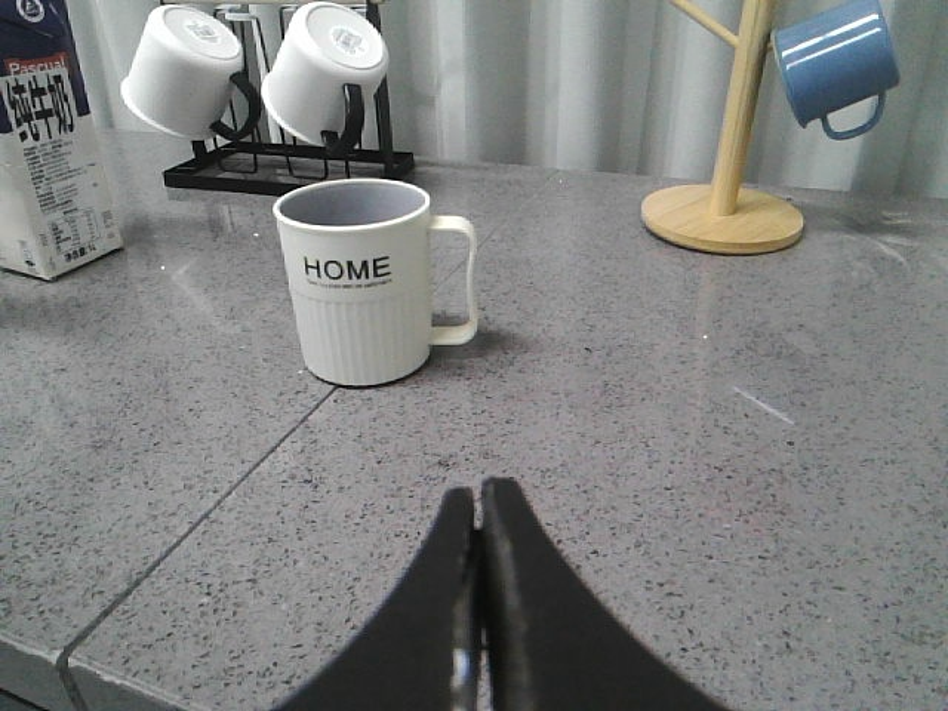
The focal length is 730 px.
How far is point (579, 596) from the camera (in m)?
0.080
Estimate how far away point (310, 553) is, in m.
0.301
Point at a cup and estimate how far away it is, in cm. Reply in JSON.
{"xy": [353, 236], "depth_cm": 35.6}
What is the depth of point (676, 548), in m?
0.300
